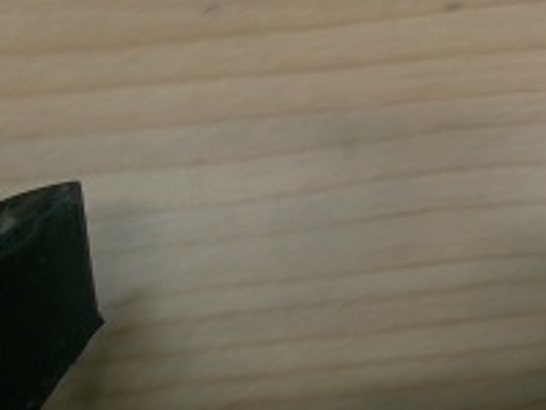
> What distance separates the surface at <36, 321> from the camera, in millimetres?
75 mm.
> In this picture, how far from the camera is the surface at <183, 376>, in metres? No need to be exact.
0.10 m.
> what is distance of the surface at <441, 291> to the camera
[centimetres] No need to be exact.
10 cm.
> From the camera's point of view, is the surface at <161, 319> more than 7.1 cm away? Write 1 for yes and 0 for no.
1
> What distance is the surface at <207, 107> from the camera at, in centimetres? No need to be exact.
12 cm.
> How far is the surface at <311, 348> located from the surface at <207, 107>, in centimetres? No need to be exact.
5 cm.
